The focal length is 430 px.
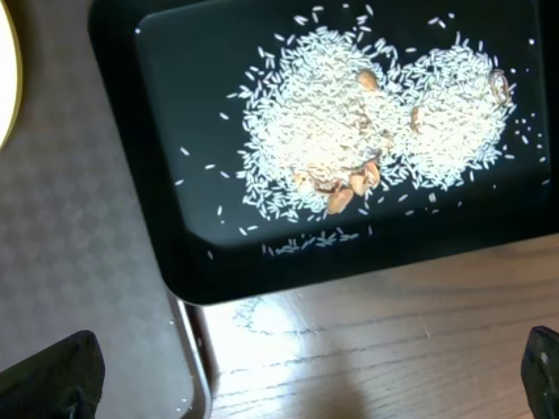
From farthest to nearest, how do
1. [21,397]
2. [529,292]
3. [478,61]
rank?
[529,292], [478,61], [21,397]

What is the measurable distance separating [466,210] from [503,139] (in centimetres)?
5.2

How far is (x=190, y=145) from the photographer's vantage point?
28.0cm

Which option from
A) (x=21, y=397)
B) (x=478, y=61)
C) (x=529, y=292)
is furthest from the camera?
(x=529, y=292)

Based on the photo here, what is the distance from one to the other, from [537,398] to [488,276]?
236mm

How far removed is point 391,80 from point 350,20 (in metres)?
0.045

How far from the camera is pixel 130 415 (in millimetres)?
326

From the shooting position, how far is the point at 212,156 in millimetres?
281

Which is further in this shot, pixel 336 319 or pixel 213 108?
pixel 336 319

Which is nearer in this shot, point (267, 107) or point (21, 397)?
point (21, 397)

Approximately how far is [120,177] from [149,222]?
4.4 centimetres

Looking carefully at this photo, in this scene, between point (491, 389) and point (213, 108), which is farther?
point (491, 389)

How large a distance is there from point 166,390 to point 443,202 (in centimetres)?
24.3

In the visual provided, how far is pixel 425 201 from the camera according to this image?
0.932 ft

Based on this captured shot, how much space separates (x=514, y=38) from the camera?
0.259m

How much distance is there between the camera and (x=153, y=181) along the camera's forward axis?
0.273 meters

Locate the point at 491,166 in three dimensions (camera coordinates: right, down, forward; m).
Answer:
(0.142, -0.029, 0.277)

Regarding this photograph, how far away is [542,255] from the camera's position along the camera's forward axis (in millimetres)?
293

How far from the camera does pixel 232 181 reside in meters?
0.284

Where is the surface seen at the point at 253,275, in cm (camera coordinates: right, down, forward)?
(-1.7, 4.4, 28.7)

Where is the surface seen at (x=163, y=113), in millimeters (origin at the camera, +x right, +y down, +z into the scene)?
(-73, -61, 276)

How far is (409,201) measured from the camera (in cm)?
28.4

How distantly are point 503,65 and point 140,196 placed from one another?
24.1 centimetres
